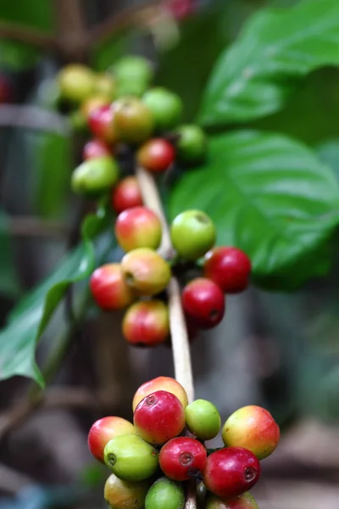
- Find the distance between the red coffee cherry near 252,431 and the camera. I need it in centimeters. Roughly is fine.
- 24 centimeters
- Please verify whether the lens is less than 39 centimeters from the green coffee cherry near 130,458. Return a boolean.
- true
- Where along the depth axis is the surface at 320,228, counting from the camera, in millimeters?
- 322 millimeters
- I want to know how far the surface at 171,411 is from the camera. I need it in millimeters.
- 230 millimeters
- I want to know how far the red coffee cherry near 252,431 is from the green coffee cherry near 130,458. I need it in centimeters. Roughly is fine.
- 3 centimeters
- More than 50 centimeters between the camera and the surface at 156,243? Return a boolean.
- false
